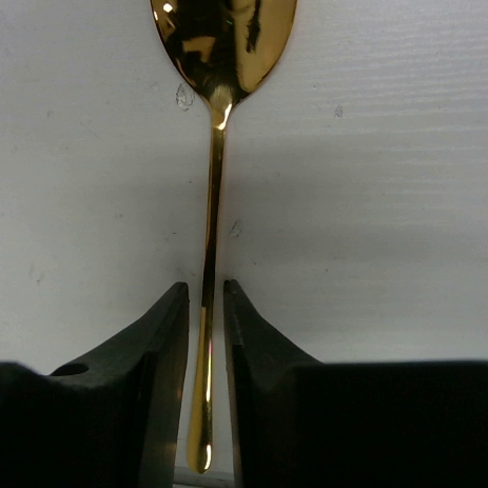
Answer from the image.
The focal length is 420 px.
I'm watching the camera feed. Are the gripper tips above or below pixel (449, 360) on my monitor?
The gripper tips appear above pixel (449, 360) in the image.

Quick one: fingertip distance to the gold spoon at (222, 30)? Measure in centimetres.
Something like 8 cm.

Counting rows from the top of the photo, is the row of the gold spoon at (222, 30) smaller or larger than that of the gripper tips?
The row number is smaller for the gold spoon at (222, 30).

